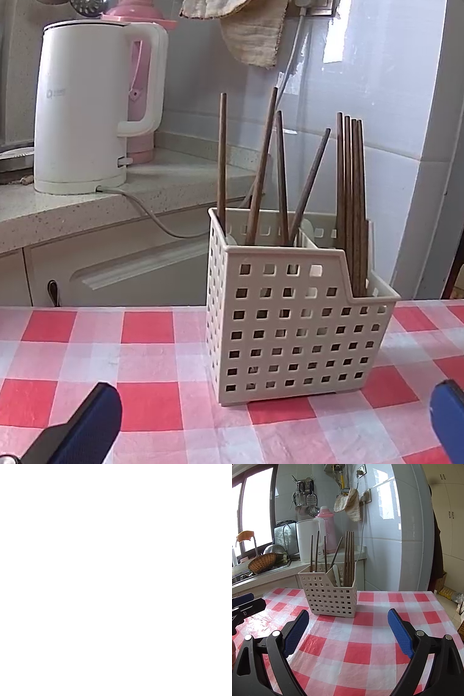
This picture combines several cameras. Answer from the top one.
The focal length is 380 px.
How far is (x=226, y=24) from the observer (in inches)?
25.08

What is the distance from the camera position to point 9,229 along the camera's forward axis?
0.41 metres

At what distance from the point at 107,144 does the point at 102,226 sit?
0.388ft

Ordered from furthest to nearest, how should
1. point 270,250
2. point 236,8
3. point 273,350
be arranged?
point 236,8, point 273,350, point 270,250

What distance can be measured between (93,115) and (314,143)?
0.37 metres

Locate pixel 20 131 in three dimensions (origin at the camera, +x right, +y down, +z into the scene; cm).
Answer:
(-49.6, -24.6, 76.1)

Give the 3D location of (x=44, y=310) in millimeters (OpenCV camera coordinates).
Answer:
(-223, 85, 399)

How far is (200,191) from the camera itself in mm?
626

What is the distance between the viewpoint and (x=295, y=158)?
2.239 feet

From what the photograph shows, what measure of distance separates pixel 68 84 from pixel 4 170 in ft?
0.67

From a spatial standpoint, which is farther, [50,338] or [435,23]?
[435,23]

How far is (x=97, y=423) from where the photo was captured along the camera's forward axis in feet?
0.31

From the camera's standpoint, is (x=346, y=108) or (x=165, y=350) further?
(x=346, y=108)

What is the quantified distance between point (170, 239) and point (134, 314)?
24.2cm

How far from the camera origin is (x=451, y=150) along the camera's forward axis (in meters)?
0.62

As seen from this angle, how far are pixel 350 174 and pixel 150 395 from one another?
0.887 ft

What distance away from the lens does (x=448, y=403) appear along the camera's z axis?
0.296ft

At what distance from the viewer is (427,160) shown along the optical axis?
53.7 centimetres

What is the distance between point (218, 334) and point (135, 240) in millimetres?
351

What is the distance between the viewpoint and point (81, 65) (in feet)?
1.50

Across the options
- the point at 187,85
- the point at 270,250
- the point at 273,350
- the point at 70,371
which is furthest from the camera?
the point at 187,85

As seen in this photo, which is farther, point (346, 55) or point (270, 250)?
point (346, 55)

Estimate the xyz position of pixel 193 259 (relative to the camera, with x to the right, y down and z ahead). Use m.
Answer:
(-0.073, 0.051, 0.705)
